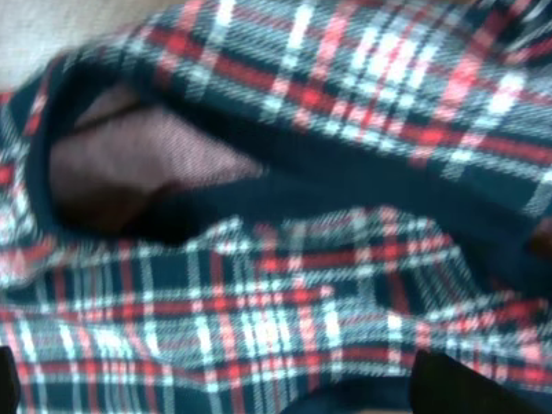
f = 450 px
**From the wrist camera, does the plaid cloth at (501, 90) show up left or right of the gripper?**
right

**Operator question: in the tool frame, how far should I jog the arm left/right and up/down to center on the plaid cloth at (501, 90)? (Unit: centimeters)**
right: 8.2 centimeters / up: 4.8 centimeters

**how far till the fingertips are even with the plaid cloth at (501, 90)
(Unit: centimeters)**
around 6.2 centimeters

